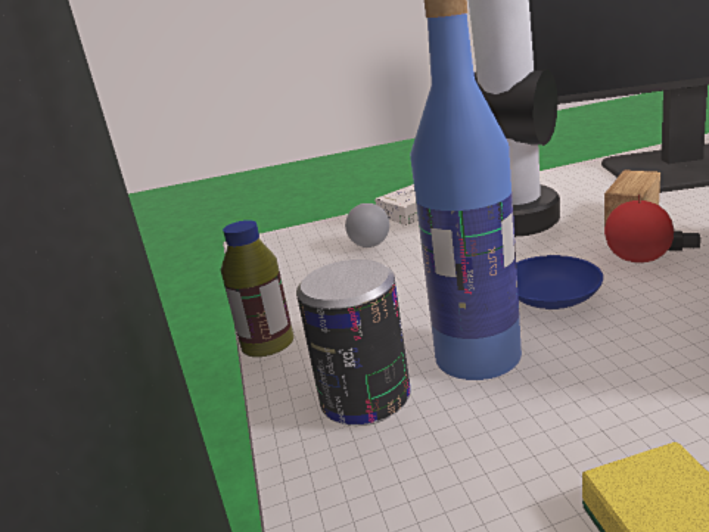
Between the point at [102, 266] and the can at [355, 341], the more distant from the lens is the point at [102, 266].
From the viewpoint of this photo, the point at [490, 294] is 47.1 cm away.
In the depth comparison of the point at [541, 311] and the point at [210, 470], the closer one is the point at [541, 311].
The vector from the point at [490, 294] to the can at [355, 341] has a length of 11.2 cm.
The camera is separated from the point at [628, 47] by 80.0 cm.
Between the point at [668, 320] and the point at [407, 217], the one closer to the camera is the point at [668, 320].
The real-world distance between the point at [668, 320] and the point at [407, 217] is approximately 39.0 cm.
The segment joining the point at [210, 470] and the point at [541, 311] has a length of 64.7 cm.
